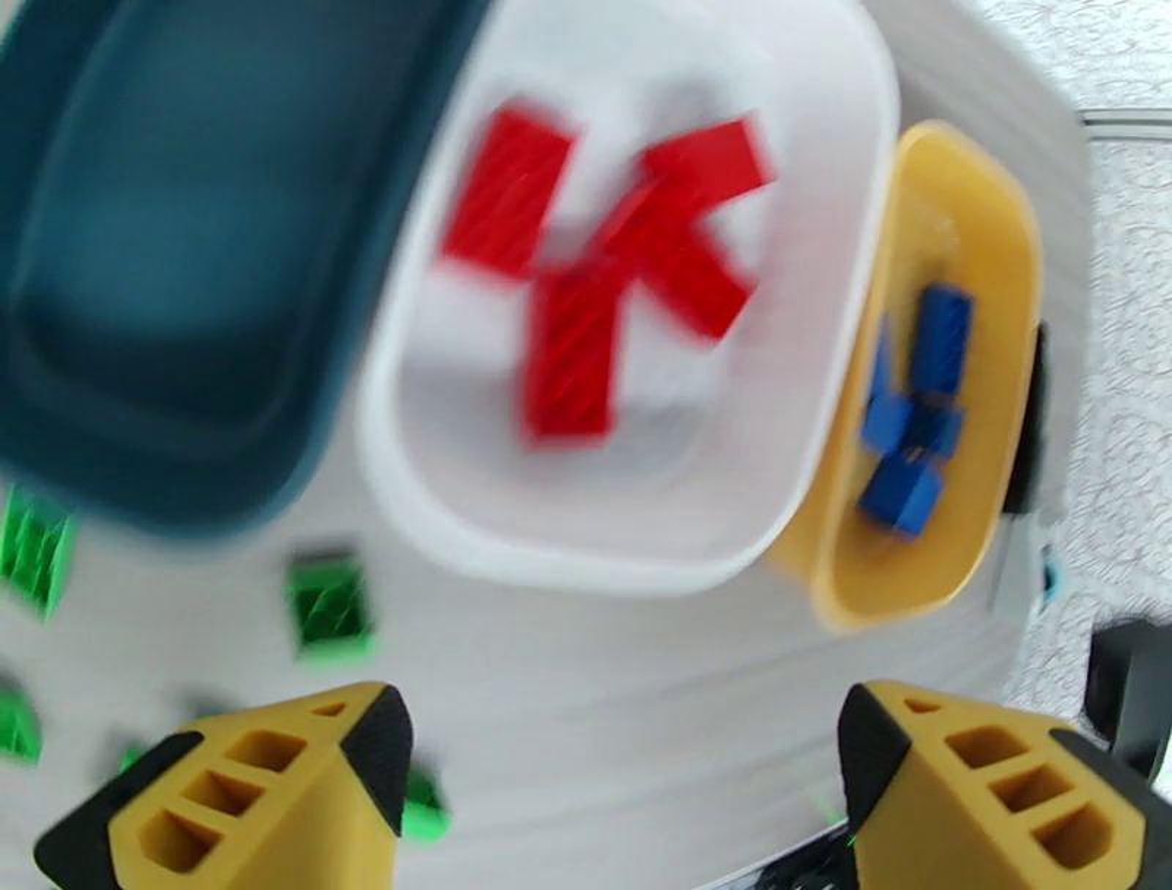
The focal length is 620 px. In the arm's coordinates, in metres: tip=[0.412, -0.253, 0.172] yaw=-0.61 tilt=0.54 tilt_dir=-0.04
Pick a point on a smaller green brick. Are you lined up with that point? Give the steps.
Smaller green brick: at (327, 592)
Spot straight below the gripper: (460, 547)
Gap right in the picture ≈ -0.042 m
Gap up in the picture ≈ -0.033 m
Picture right, in the arm's axes = (cos(yaw), sin(yaw)) = (cos(-0.61), sin(-0.61)) = (0.820, -0.573)
Picture up, in the arm's axes = (-sin(yaw), cos(yaw)) = (0.573, 0.820)
Move = gap right × picture right + gap up × picture up = -0.042 × (0.820, -0.573) + (-0.033) × (0.573, 0.820) = (-0.053, -0.003) m
New position = tip + move = (0.412, -0.253) + (-0.053, -0.003) = (0.359, -0.256) m
Length of the move = √((-0.053)² + (-0.003)²) = 0.053 m
Lined up (within 0.02 m)? 0.053 ≥ 0.02, so no
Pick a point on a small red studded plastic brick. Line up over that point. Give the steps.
Small red studded plastic brick: at (519, 169)
Spot straight below the gripper: (460, 547)
Gap right in the picture ≈ 0.034 m
Gap up in the picture ≈ 0.118 m
Picture right, in the arm's axes = (cos(yaw), sin(yaw)) = (cos(-0.61), sin(-0.61)) = (0.820, -0.573)
Picture up, in the arm's axes = (-sin(yaw), cos(yaw)) = (0.573, 0.820)
Move = gap right × picture right + gap up × picture up = 0.034 × (0.820, -0.573) + 0.118 × (0.573, 0.820) = (0.095, 0.077) m
New position = tip + move = (0.412, -0.253) + (0.095, 0.077) = (0.507, -0.176) m
Length of the move = √(0.095² + 0.077²) = 0.122 m
Lined up before moving (within 0.02 m)? 0.122 ≥ 0.02, so no
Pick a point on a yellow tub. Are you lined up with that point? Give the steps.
Yellow tub: at (961, 227)
Spot straight below the gripper: (460, 547)
Gap right in the picture ≈ 0.302 m
Gap up in the picture ≈ 0.130 m
Picture right, in the arm's axes = (cos(yaw), sin(yaw)) = (cos(-0.61), sin(-0.61)) = (0.820, -0.573)
Picture up, in the arm's axes = (-sin(yaw), cos(yaw)) = (0.573, 0.820)
Move = gap right × picture right + gap up × picture up = 0.302 × (0.820, -0.573) + 0.130 × (0.573, 0.820) = (0.322, -0.066) m
New position = tip + move = (0.412, -0.253) + (0.322, -0.066) = (0.734, -0.319) m
Length of the move = √(0.322² + (-0.066)²) = 0.329 m
Lined up (within 0.02 m)? 0.329 ≥ 0.02, so no
